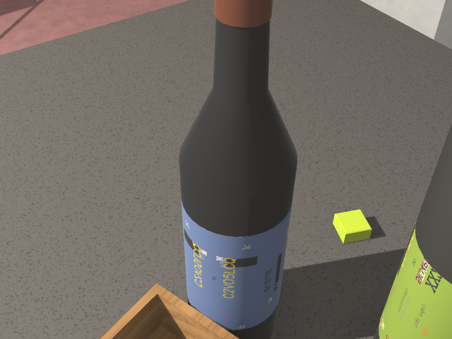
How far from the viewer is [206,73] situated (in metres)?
0.76

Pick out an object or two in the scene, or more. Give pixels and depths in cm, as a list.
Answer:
- bottle (238,181): 32.4 cm

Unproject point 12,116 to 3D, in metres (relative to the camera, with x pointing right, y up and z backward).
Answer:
(-0.264, 0.066, -0.686)

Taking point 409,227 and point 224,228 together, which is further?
point 409,227

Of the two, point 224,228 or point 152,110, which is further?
point 152,110

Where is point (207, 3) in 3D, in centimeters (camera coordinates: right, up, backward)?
(-3.0, 27.5, -91.6)

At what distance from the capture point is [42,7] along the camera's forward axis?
2321 millimetres

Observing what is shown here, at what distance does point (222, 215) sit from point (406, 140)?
39.1 cm

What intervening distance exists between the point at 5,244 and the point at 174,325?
0.650 feet

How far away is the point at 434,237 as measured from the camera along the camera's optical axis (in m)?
0.32

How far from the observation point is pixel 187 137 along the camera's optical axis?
346 millimetres

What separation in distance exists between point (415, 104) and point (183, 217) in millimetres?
447

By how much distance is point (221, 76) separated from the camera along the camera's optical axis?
11.93 inches

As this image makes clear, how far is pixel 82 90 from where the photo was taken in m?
0.73

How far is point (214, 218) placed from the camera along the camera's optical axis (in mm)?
345

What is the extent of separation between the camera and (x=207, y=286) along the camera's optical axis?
1.303 feet

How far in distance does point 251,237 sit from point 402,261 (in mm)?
107

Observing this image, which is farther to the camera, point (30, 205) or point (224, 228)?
point (30, 205)
